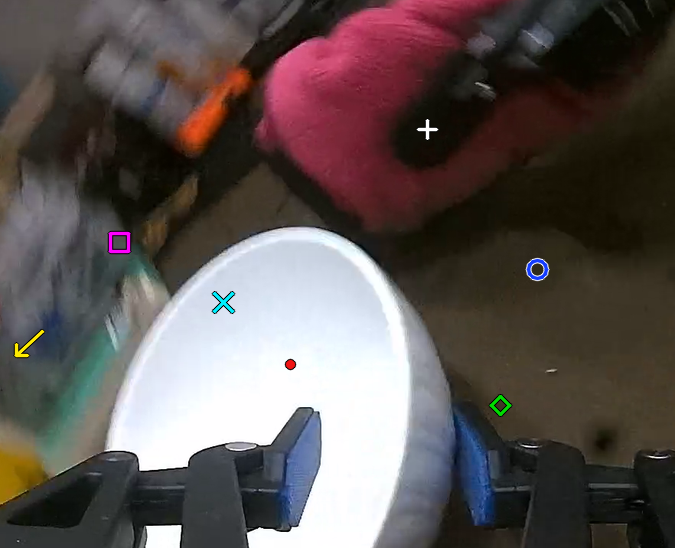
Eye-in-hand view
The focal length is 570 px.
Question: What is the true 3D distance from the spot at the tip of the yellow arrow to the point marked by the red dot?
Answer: 24.1 centimetres

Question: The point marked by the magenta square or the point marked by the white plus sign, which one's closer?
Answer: It looks like the point marked by the white plus sign is nearer.

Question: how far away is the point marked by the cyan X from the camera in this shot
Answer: 18.3 centimetres, roughly.

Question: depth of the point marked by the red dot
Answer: I'd estimate 17.6 centimetres.

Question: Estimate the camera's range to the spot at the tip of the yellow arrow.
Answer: Close to 32.1 centimetres.

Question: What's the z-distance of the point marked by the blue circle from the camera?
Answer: The point marked by the blue circle sits about 18.9 centimetres away.

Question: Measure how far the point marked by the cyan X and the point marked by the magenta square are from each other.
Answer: Approximately 19.2 centimetres.

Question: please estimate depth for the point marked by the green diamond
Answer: Its depth is about 17.6 centimetres.

